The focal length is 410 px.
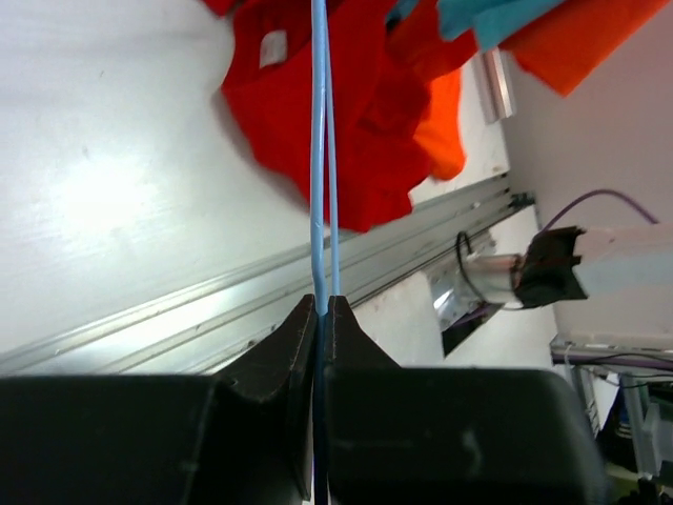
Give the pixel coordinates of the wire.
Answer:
(320, 159)

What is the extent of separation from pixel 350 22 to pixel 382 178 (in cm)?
15.3

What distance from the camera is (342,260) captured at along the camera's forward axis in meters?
0.44

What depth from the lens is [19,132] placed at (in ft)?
0.82

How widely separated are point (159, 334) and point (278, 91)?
8.57 inches

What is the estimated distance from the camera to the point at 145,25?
310 millimetres

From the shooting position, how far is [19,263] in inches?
9.72

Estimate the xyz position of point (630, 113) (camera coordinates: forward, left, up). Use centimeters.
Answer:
(64.1, -46.0, 22.8)

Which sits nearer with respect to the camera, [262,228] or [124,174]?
[124,174]

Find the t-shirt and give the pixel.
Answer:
(315, 95)

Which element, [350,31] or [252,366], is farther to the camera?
[350,31]

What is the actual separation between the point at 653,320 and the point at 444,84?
1.801 feet

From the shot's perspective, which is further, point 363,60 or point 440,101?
point 440,101

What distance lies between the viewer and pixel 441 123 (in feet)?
1.86

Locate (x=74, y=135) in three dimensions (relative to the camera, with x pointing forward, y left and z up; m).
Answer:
(0.272, 0.178, 0.082)

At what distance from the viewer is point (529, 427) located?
0.03 meters

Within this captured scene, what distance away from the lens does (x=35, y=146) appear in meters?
0.26

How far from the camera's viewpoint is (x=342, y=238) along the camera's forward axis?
0.44 metres

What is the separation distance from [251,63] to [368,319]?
278mm
